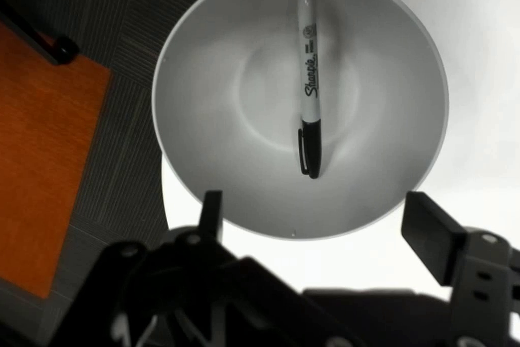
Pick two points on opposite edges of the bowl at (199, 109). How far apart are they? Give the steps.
Real span ~ 16.9 cm
Opposite edges: (152, 110), (447, 110)
Span in the image = 447 - 152 = 295 px
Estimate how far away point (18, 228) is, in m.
1.538
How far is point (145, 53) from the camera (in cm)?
107.3
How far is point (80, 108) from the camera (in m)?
1.205
